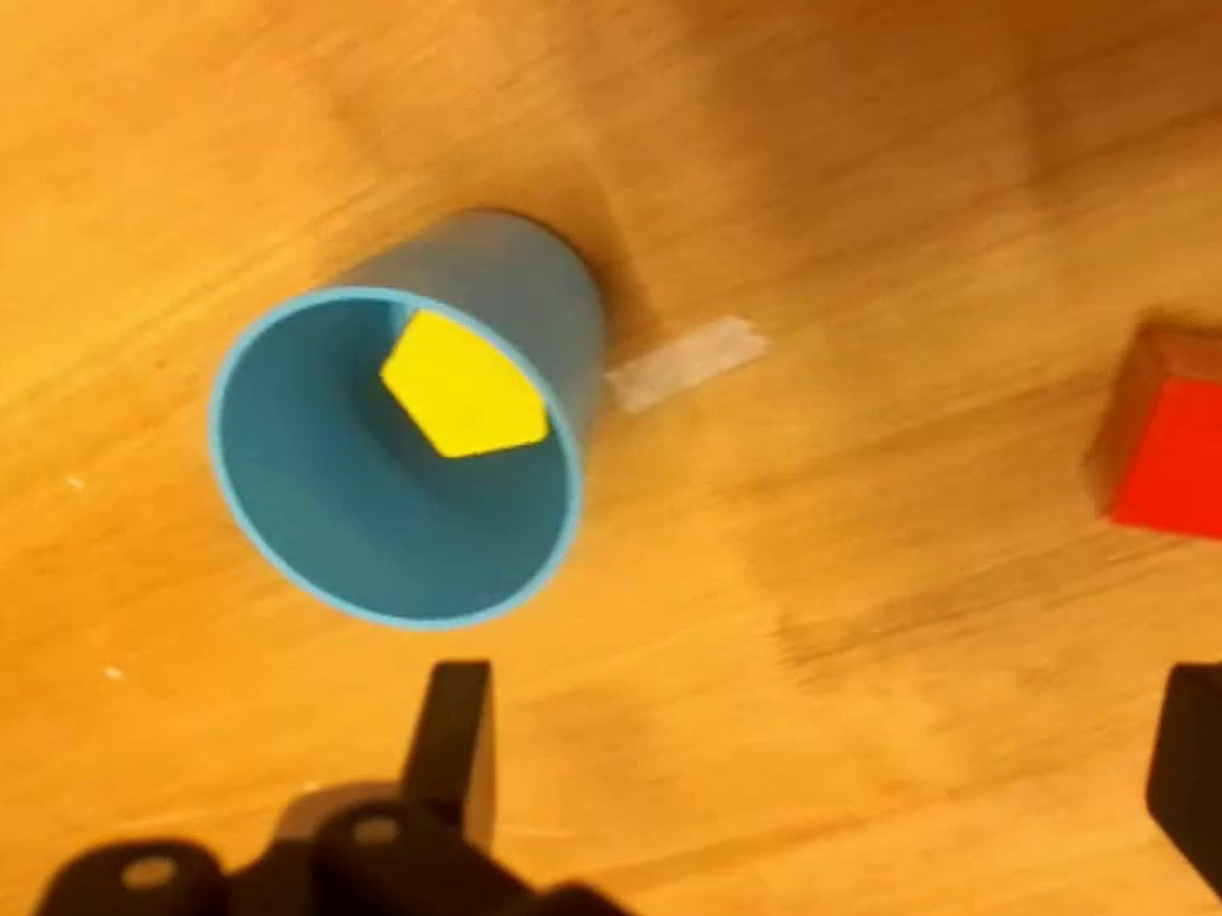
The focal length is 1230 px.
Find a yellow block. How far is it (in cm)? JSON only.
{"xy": [463, 392], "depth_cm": 28.9}
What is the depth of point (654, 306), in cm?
30.1
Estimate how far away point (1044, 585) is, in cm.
32.6
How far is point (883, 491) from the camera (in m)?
0.319
